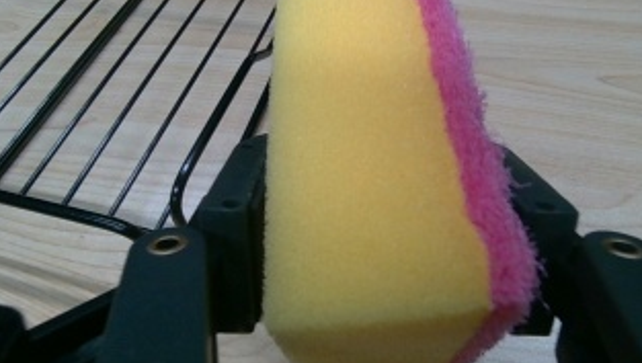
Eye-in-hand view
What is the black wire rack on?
A light wood-grain surface.
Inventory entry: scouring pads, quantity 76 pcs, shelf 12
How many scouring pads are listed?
The entry lists 76 pcs of scouring pads.
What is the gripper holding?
The gripper is holding a yellow and pink sponge.
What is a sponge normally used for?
It is normally used for washing dishes and wiping surfaces.
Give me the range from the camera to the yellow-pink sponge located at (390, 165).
4.6 centimetres
